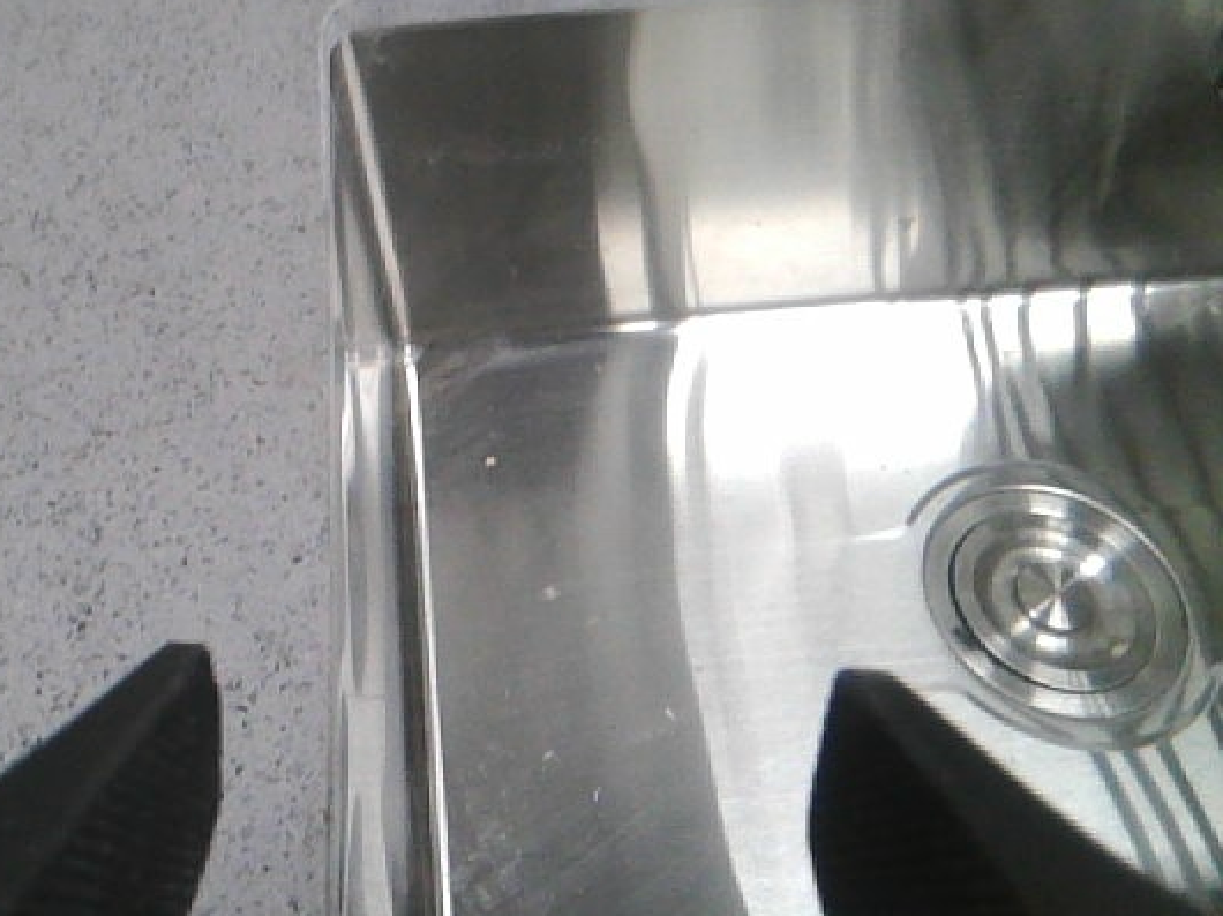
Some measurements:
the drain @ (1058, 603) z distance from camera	50 cm.
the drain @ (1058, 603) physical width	11 cm.
